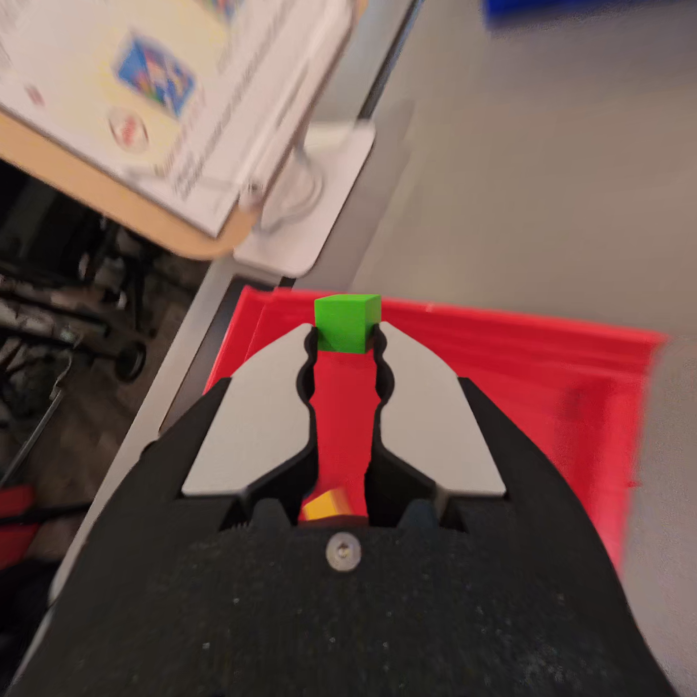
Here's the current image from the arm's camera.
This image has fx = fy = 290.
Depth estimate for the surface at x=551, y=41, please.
Seen from the camera, the surface at x=551, y=41 lies at a depth of 31.4cm.
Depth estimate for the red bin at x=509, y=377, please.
Seen from the camera, the red bin at x=509, y=377 lies at a depth of 24.2cm.
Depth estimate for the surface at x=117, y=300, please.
Seen from the camera, the surface at x=117, y=300 lies at a depth of 180.5cm.
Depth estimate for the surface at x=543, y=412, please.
Seen from the camera, the surface at x=543, y=412 lies at a depth of 22.7cm.
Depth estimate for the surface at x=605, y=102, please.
Seen from the camera, the surface at x=605, y=102 lies at a depth of 27.4cm.
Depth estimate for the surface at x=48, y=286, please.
Seen from the camera, the surface at x=48, y=286 lies at a depth of 123.1cm.
